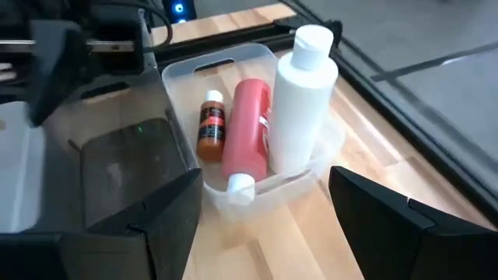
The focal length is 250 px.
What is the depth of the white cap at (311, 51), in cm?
18.3
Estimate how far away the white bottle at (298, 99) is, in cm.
20.5
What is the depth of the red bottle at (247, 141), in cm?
27.4
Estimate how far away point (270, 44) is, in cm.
45.2
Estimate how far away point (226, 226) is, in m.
0.26
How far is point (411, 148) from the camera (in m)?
0.32
